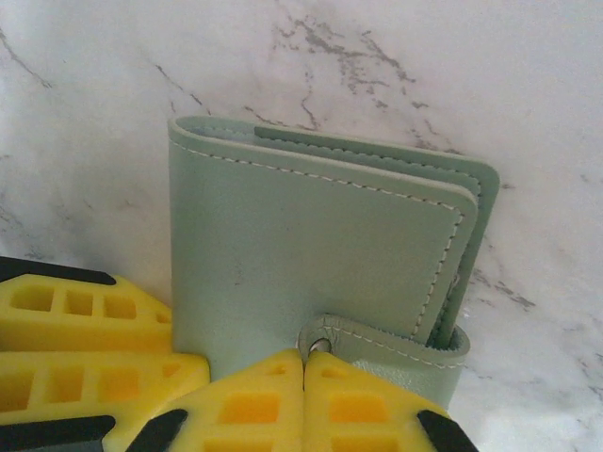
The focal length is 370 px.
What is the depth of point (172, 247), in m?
0.11
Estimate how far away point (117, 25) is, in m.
0.10
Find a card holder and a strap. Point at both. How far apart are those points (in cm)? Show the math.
Card holder: at (311, 237), depth ≈ 8.9 cm
Strap: at (426, 371), depth ≈ 8.8 cm
Offset in the image plane ≈ 4.2 cm
Depth offset = 8.9 - 8.8 = 0.1 cm
Total distance = √(offset in the image plane² + depth offset²) = √(4.2² + 0.1²) = 4.2 cm
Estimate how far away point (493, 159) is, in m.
0.08
